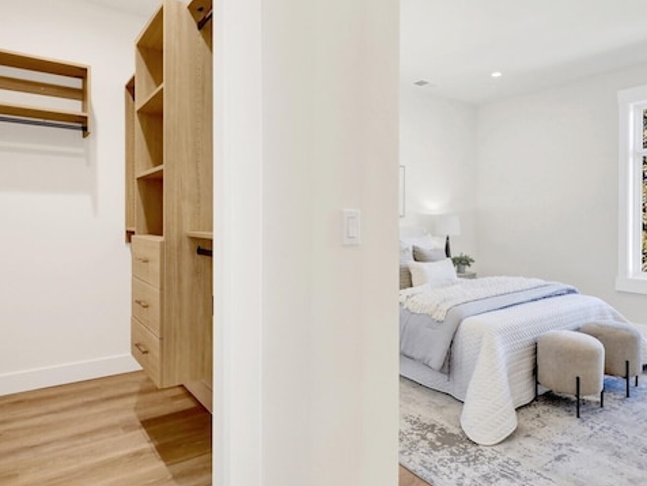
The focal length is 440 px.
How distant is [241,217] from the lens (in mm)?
1245

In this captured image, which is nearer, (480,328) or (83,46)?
(480,328)

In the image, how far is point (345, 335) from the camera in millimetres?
1437

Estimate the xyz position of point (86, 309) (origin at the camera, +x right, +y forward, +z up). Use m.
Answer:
(-1.77, 3.32, -0.50)

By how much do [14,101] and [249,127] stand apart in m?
2.70

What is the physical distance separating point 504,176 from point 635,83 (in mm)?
1659

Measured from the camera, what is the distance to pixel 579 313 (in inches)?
125

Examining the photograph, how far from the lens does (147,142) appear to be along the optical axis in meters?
2.75

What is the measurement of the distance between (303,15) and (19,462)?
8.04ft

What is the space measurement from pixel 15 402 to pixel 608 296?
5.39 meters

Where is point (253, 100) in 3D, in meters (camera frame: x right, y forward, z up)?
(-0.20, 1.25, 0.41)

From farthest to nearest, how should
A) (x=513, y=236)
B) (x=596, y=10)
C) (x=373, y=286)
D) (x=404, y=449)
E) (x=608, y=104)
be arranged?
(x=513, y=236) > (x=608, y=104) > (x=596, y=10) > (x=404, y=449) > (x=373, y=286)

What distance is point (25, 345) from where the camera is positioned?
3.11 metres

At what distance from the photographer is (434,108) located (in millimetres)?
5415

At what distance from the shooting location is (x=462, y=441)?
2.39 metres

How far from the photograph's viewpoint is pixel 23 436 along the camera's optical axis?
2.47 metres

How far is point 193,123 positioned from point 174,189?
34 cm

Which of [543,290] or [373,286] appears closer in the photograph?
[373,286]

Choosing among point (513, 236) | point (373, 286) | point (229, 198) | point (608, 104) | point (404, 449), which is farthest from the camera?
point (513, 236)

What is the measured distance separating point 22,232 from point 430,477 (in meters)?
3.03

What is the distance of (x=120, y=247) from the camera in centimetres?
343

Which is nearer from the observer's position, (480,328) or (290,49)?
(290,49)

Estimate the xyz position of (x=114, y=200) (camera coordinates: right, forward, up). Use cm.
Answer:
(-161, 341, 33)
